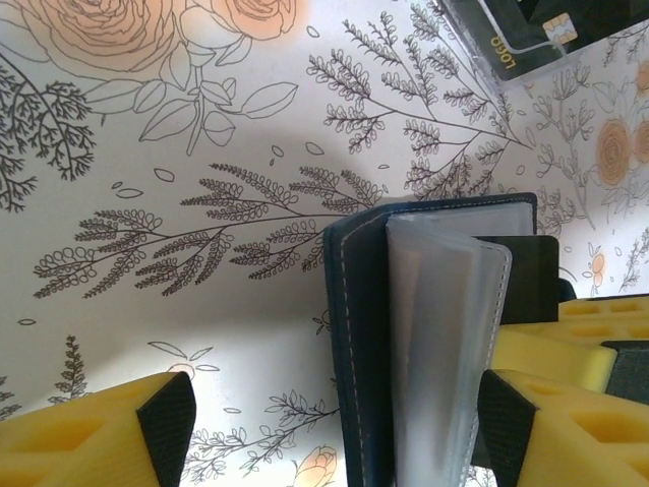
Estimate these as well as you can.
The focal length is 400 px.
What's the depth to the gold chip at [559, 28]? Around 143mm.
Who's closer to the camera, the point at [258, 162] or the point at [486, 179]? Should be the point at [258, 162].
How much distance separates the camera from the point at [516, 199]? Approximately 177mm.
What's the camera depth reading for the point at [288, 308]? The camera is 132mm from the point at [288, 308].
Give me the range from the camera to the point at [250, 450]. I'd estimate 130mm.
Estimate the camera's range to the point at [239, 31]. It's about 115mm away.
Estimate the camera's range to the point at [515, 20]. 147mm or so.
Could you tell me how far apart the point at [515, 20] and the gold chip at [559, 28] really are? About 16mm.
